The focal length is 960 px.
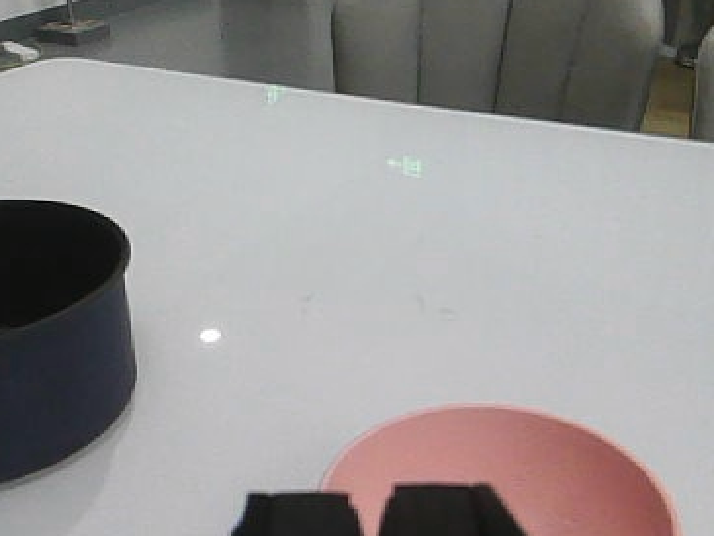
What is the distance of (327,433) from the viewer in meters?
0.502

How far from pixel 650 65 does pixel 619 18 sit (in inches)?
3.12

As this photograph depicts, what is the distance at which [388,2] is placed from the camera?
143.4 cm

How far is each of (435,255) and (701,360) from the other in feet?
0.665

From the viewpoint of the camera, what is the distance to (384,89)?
4.823 ft

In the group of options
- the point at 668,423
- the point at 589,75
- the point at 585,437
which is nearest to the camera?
the point at 585,437

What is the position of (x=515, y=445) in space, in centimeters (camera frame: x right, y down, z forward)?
(6.8, 7.6, 41.2)

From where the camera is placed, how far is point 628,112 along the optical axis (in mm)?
1279

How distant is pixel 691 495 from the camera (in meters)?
0.459

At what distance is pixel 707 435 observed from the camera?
500mm

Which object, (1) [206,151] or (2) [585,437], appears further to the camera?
(1) [206,151]

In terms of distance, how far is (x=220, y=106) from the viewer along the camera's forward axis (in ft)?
3.305

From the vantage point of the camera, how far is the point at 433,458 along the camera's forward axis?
420mm

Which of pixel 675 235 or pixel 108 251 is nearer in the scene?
pixel 108 251

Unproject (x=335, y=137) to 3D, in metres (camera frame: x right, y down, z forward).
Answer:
(-0.020, -0.123, 0.918)

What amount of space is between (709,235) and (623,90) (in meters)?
0.606

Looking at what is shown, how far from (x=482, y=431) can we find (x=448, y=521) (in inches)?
12.57
